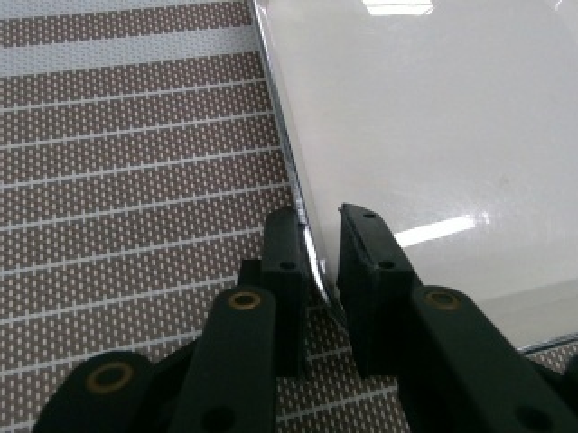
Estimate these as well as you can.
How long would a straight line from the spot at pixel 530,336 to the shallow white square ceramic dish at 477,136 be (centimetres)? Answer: 6.7
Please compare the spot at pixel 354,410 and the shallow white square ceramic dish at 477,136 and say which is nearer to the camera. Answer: spot at pixel 354,410
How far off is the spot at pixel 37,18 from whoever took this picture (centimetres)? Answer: 12.7
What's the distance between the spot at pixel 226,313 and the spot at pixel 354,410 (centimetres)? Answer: 5.8
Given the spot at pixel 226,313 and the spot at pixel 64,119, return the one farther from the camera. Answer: spot at pixel 64,119
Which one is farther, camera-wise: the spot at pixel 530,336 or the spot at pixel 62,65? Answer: spot at pixel 62,65
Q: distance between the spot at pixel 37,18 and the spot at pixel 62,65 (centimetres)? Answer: 2.1
